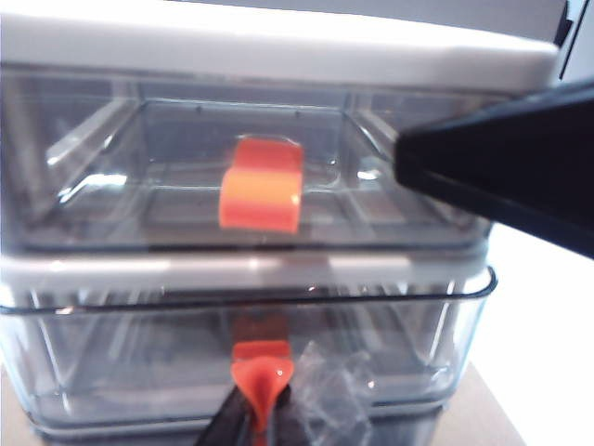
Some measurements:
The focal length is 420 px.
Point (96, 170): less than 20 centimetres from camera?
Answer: Yes
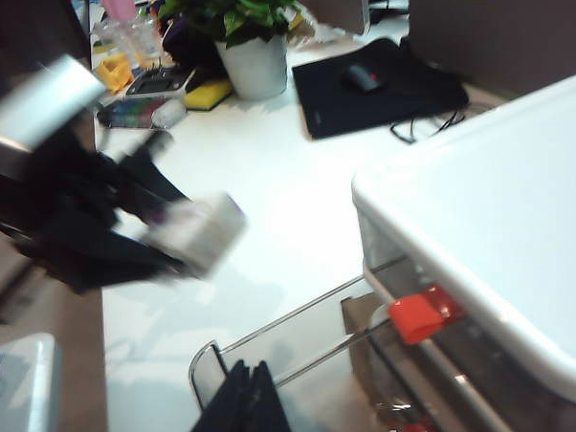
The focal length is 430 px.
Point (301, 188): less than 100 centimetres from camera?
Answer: Yes
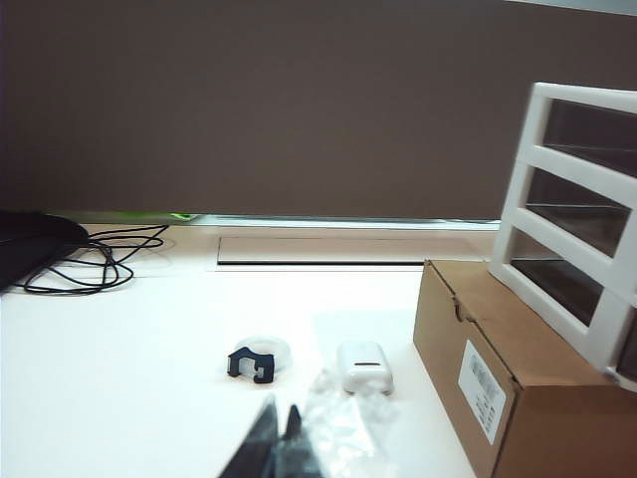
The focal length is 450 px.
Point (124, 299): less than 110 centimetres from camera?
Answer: Yes
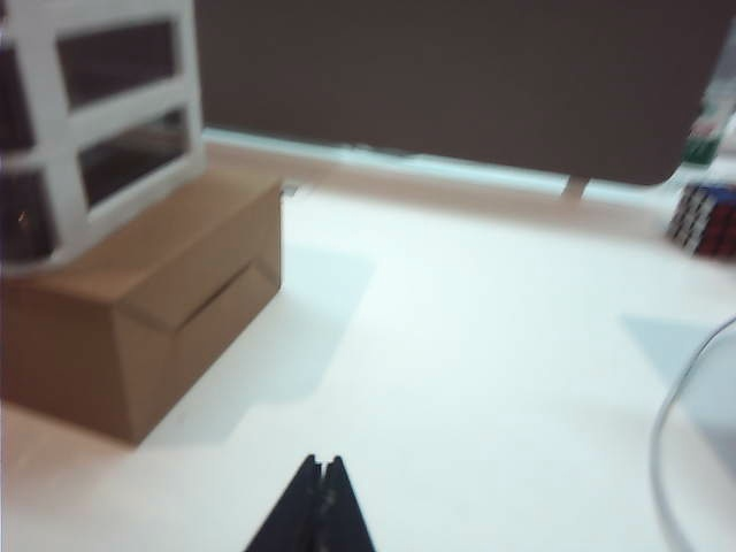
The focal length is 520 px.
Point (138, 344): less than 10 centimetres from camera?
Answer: No
